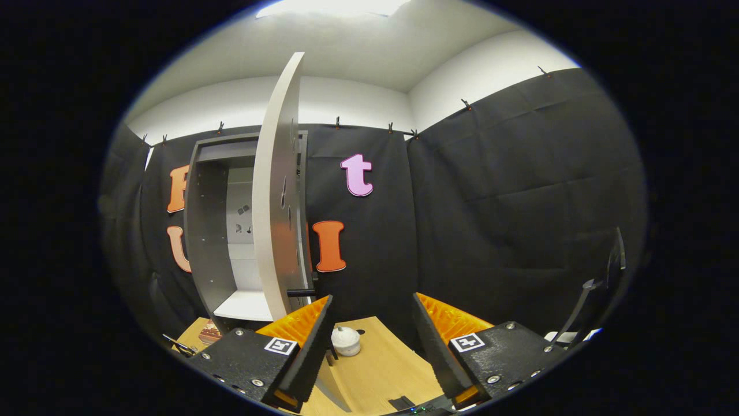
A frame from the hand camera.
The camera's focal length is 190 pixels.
Tell me the distance between the camera and the spot at x=228, y=221. I need it in cm.

66.0 centimeters.

What is the distance between the camera and the spot at x=323, y=99 (cm)?

Depth: 143.1 centimeters.

So which is further, the spot at x=244, y=232 or the spot at x=275, y=182?

The spot at x=244, y=232 is the farther one.

The spot at x=244, y=232 is how far from the spot at x=354, y=177 (cm)?

Approximately 65.2 centimeters.

Estimate the camera's range to the spot at x=284, y=283. I need it in cm.

Approximately 15.8 centimeters.

what is distance of the spot at x=354, y=177 to the camera
I need it in cm.

Maybe 100.3 centimeters.

